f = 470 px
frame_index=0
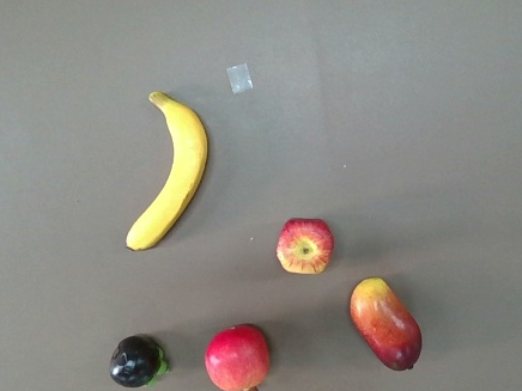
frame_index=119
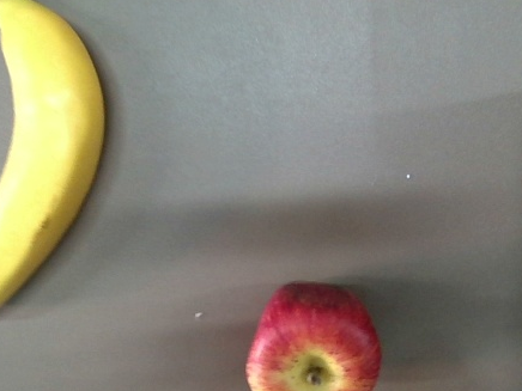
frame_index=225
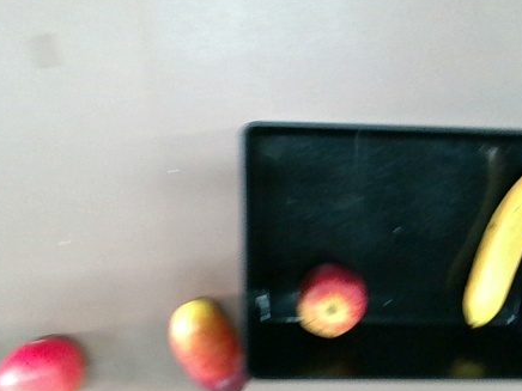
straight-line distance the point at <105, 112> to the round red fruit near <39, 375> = 278mm
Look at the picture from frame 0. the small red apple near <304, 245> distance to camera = 511mm
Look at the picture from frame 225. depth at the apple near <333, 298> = 446mm
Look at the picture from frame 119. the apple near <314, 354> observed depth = 209mm
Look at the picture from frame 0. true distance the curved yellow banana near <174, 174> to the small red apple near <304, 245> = 171mm
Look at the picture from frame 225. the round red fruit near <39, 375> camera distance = 480mm
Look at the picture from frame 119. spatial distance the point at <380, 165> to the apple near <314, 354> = 108mm
